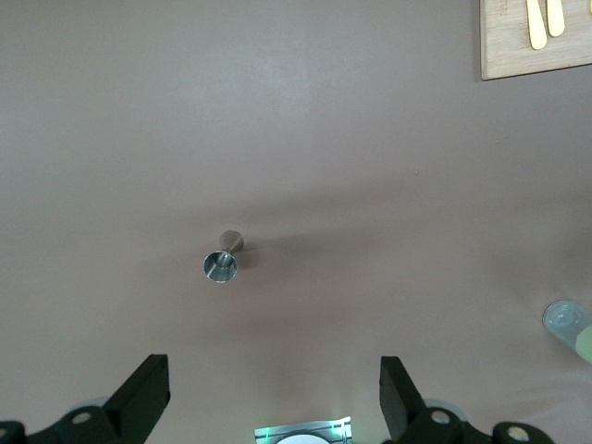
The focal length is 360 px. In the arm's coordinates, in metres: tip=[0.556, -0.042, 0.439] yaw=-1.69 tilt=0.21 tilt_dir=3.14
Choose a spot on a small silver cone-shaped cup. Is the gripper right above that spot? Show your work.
Small silver cone-shaped cup: at (220, 267)
Going straight down, the gripper lands at: (285, 184)
Offset right in the image ≈ -0.102 m
Offset up in the image ≈ -0.110 m
Image right, in the arm's axes = (cos(yaw), sin(yaw)) = (cos(-1.69), sin(-1.69)) = (-0.119, -0.993)
Image up, in the arm's axes = (-sin(yaw), cos(yaw)) = (0.993, -0.119)
Move = offset right * image right + offset up * image up = -0.102 * (-0.119, -0.993) + (-0.110) * (0.993, -0.119) = (-0.097, 0.114) m
Goal = tip + move = (0.556, -0.042) + (-0.097, 0.114) = (0.459, 0.072) m
Length of the move = sqrt((-0.097)^2 + 0.114^2) = 0.150 m
Lined up (within 0.02 m)? 0.150 >= 0.02, so no
